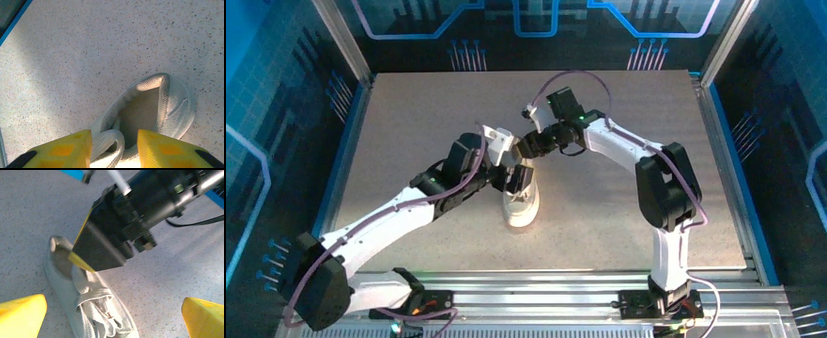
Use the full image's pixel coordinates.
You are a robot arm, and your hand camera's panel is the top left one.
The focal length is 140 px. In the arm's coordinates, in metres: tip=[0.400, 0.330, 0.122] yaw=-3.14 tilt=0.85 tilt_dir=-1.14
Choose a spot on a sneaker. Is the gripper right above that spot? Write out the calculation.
Sneaker: at (175, 108)
Where the gripper would land: (148, 131)
Error right in the image ~ 0.039 m
Error up in the image ~ 0.020 m
Image right, in the arm's axes = (cos(yaw), sin(yaw)) = (cos(-3.14), sin(-3.14)) = (-1.000, -0.002)
Image up, in the arm's axes = (-sin(yaw), cos(yaw)) = (0.002, -1.000)
Move = error right * image right + error up * image up = 0.039 * (-1.000, -0.002) + 0.020 * (0.002, -1.000) = (-0.039, -0.020) m
Target = tip + move = (0.400, 0.330) + (-0.039, -0.020) = (0.361, 0.310) m
Length of the move = sqrt((-0.039)**2 + (-0.020)**2) = 0.044 m
Lined up (within 0.02 m)? 0.044 >= 0.02, so no
